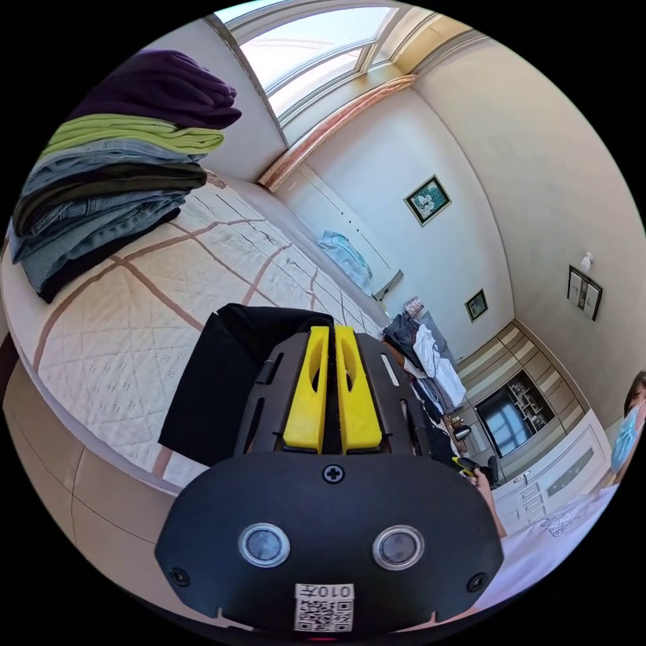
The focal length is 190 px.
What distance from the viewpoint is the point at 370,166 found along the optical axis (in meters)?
1.606

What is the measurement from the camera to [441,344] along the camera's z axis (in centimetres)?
287.7

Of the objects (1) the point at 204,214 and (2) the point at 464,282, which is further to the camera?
(2) the point at 464,282

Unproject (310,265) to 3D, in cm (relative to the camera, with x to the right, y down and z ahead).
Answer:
(-6.7, -30.8, 87.8)

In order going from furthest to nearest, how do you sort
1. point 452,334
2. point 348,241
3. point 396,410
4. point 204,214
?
point 452,334 > point 348,241 > point 204,214 > point 396,410

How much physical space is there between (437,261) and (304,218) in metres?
1.871

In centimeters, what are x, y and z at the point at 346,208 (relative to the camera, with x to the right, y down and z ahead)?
(25.2, -136.9, 187.4)

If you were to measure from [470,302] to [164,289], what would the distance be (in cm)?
372.7

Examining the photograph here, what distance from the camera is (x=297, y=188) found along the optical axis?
67.18 inches

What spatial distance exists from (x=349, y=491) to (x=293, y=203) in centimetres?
227.9

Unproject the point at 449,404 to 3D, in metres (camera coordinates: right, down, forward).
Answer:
(0.663, 0.399, 0.831)

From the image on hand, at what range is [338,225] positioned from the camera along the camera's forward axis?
1963mm

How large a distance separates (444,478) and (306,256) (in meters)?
1.021

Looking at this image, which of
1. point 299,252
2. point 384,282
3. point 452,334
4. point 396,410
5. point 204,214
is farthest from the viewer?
point 452,334

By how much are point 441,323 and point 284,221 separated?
2935 millimetres

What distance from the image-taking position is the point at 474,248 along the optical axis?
2.143m

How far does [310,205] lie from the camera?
1822 mm

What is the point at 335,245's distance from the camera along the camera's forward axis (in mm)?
1715

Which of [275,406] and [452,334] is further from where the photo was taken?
[452,334]

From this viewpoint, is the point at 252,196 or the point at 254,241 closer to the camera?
the point at 254,241

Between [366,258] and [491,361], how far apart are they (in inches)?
138.34

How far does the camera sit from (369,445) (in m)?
0.060

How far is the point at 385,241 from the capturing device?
2121 mm
